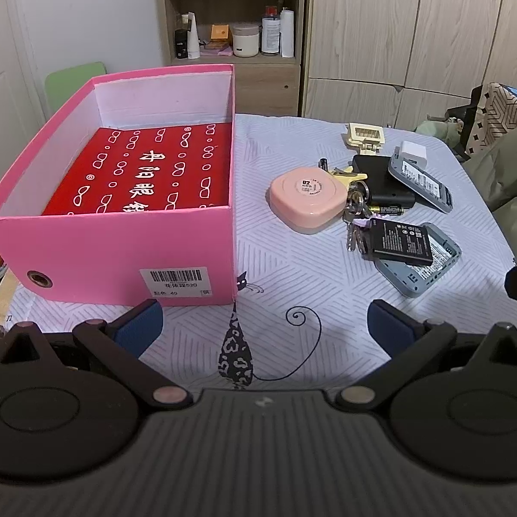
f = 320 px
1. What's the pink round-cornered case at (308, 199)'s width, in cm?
Approx. 7.4 cm
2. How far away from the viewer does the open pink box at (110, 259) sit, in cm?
Approx. 21.1 cm
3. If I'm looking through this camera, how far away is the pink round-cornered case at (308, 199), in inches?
Approx. 12.6 in
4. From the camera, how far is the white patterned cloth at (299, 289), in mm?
Approx. 278 mm
